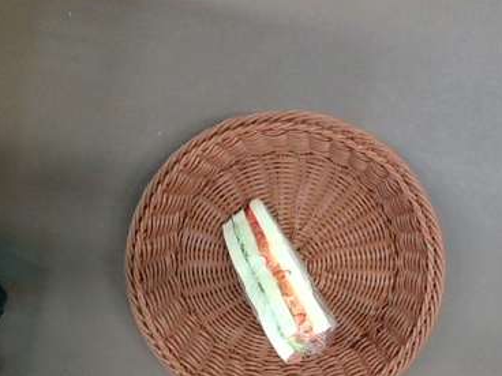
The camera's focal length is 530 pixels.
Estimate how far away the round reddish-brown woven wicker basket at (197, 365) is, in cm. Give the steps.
Physical size ≈ 29.1 cm
Edge pixels: (126, 265), (444, 265)
Apparent size = 444 - 126 = 318 px
Depth = focal length * physical size / apparent size = 530 * 29.1 / 318 = 48.5 cm
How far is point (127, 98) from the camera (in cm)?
51.4
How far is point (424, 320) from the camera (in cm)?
49.7
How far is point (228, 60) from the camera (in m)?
0.508
